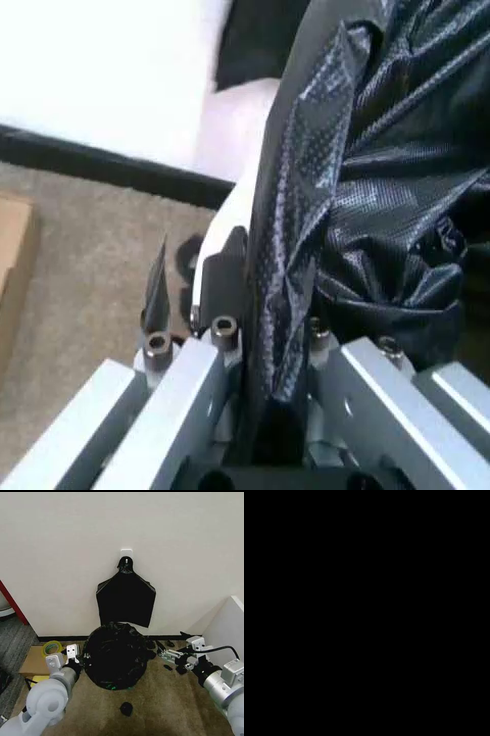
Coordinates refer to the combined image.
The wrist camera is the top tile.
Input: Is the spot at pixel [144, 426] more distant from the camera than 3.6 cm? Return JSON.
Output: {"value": true}
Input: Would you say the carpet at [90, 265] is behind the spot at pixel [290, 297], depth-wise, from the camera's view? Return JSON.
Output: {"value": true}
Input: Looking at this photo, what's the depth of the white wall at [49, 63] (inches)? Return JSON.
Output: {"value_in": 14.3}
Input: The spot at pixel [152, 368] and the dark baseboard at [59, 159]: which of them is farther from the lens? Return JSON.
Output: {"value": "dark baseboard at [59, 159]"}
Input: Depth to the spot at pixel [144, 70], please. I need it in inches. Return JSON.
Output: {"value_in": 14.9}
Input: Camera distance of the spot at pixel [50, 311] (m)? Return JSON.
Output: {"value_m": 0.396}
